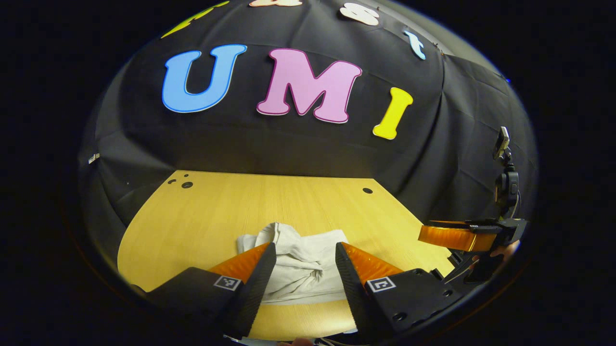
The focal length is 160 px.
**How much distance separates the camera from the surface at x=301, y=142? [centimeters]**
Roughly 60.4cm

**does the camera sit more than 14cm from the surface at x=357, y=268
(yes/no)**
No

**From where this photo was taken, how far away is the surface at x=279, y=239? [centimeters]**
Roughly 23.8cm

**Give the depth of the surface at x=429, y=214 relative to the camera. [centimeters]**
Roughly 64.4cm

